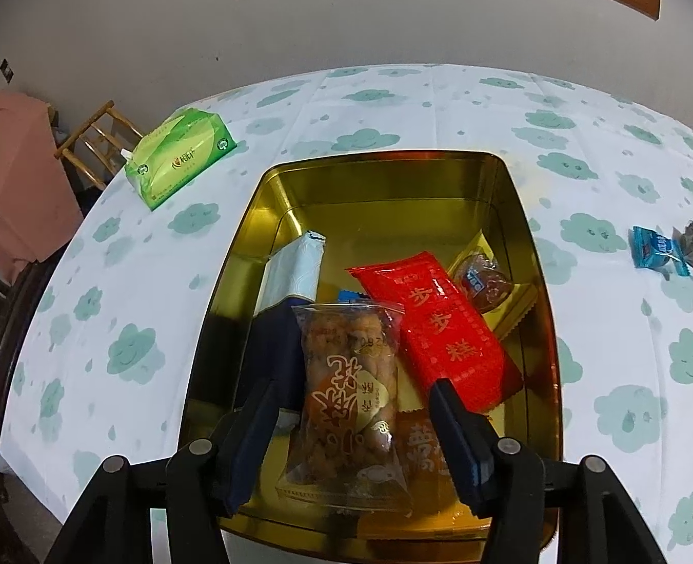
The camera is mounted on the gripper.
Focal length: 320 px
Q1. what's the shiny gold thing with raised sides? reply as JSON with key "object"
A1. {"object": "metal tray"}

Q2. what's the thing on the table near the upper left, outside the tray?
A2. It's a soft pack of tissues.

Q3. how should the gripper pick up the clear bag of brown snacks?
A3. Grip it gently and lift slowly so the snacks don't get crushed and the bag doesn't tear.

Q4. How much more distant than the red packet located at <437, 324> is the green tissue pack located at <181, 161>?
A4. roughly 0.159 meters

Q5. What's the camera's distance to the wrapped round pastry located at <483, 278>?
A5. roughly 0.163 meters

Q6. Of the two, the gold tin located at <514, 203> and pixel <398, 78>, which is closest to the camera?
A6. the gold tin located at <514, 203>

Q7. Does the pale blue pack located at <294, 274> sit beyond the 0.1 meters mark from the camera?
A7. yes

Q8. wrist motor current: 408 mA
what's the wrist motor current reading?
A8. The wrist motor current is 408 mA.

